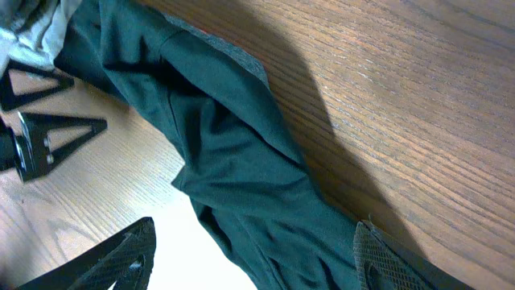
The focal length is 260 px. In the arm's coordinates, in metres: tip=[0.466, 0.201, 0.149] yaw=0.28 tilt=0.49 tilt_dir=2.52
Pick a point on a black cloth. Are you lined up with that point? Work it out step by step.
Black cloth: at (282, 234)
Going straight down, the gripper lands at: (305, 177)
Offset right in the image ≈ -0.022 m
Offset up in the image ≈ -0.055 m
Image right, in the arm's axes = (cos(yaw), sin(yaw)) = (cos(0.28), sin(0.28)) = (0.961, 0.276)
Image up, in the arm's axes = (-sin(yaw), cos(yaw)) = (-0.276, 0.961)
Move = offset right * image right + offset up * image up = -0.022 * (0.961, 0.276) + (-0.055) * (-0.276, 0.961) = (-0.006, -0.059) m
Target = tip + move = (0.466, 0.201) + (-0.006, -0.059) = (0.460, 0.142) m
Length of the move = sqrt((-0.006)^2 + (-0.059)^2) = 0.059 m
Lined up (within 0.02 m)? 0.059 >= 0.02, so no
